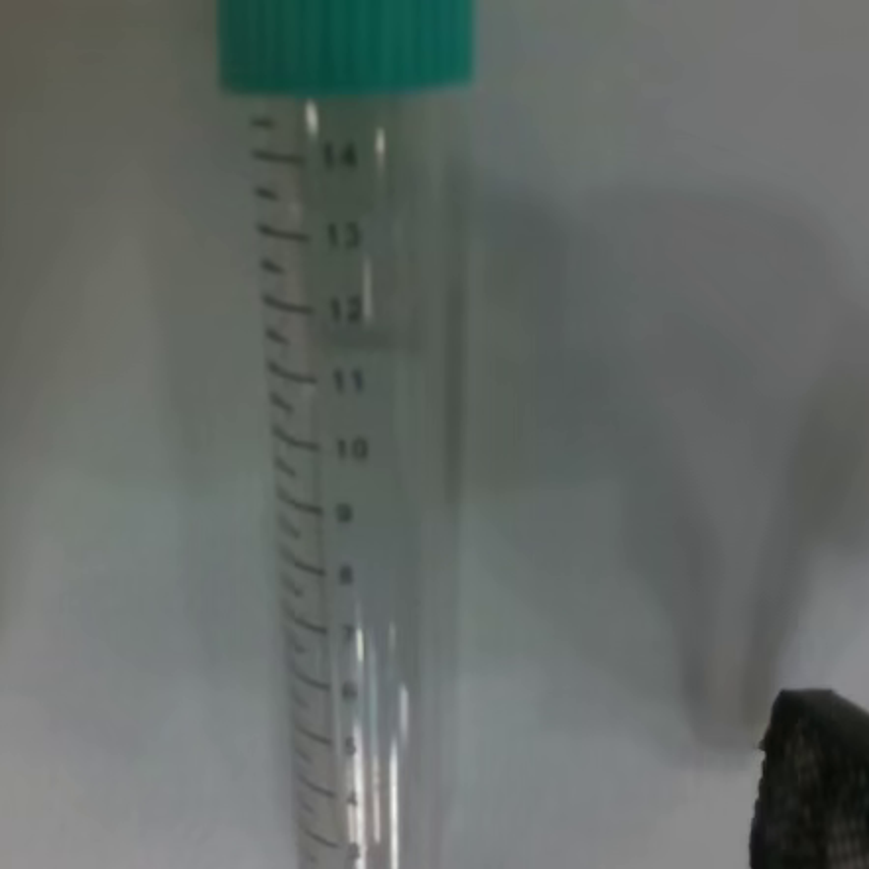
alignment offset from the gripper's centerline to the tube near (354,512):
Right by 0.5 cm; up by 1.6 cm
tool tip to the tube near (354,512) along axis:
2.8 cm
